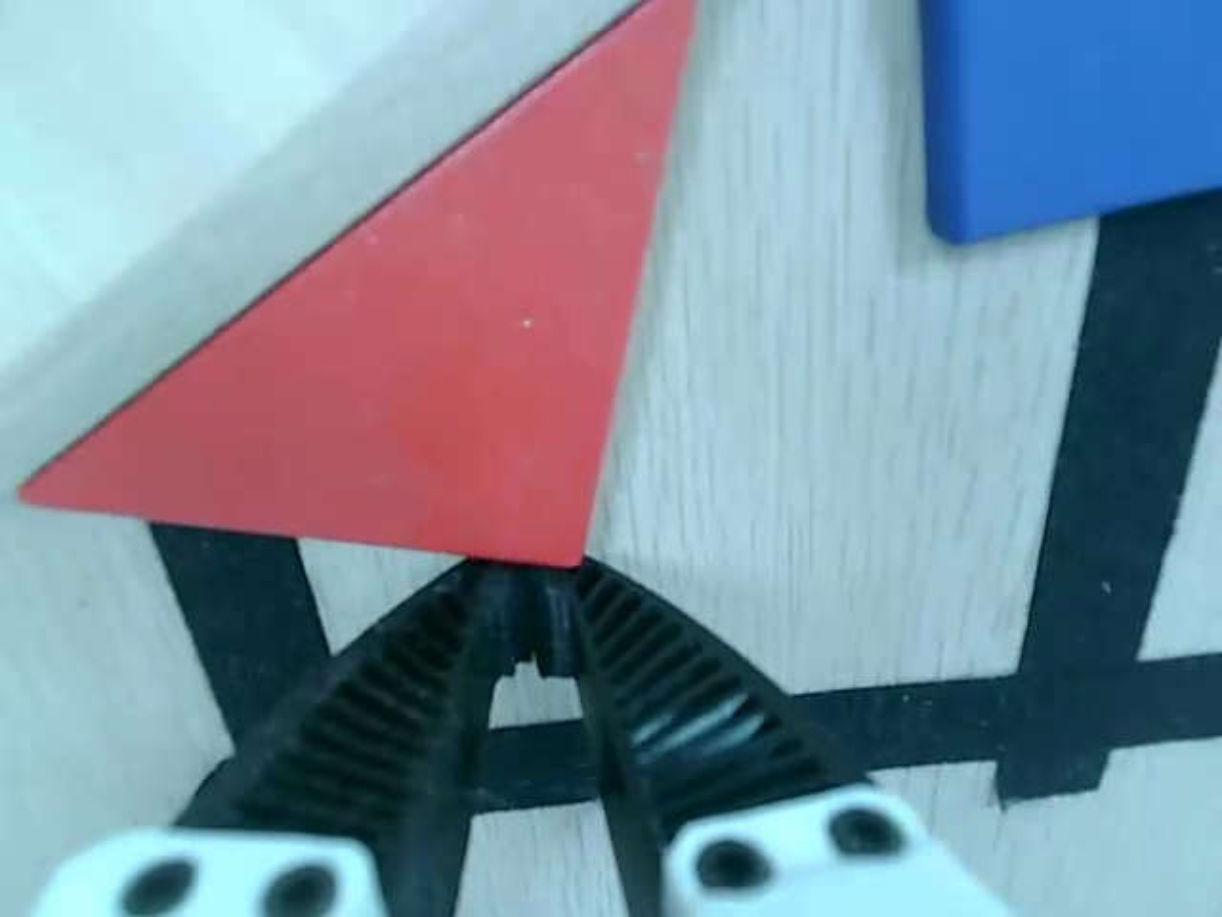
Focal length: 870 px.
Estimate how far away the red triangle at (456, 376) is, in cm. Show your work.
True span: about 4.9 cm
Opposite edges: (346, 235), (584, 541)
Span in pixels = sqrt((584 - 346)^2 + (541 - 235)^2) = 388 px
Distance from the camera = focal length * true span / span in pixels = 870 * 4.9 / 388 = 11.0 cm
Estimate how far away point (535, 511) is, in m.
0.115
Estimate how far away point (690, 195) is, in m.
0.098
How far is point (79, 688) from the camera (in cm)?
12.6
